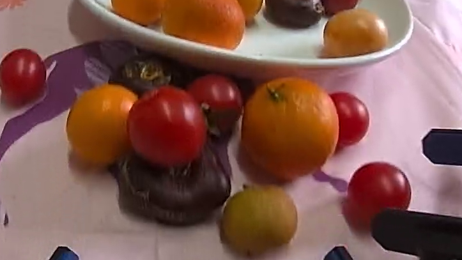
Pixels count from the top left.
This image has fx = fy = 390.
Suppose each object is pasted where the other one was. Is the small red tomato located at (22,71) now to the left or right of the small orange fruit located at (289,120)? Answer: Right
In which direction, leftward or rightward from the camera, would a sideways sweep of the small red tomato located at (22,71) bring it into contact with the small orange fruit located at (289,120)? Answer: Rightward
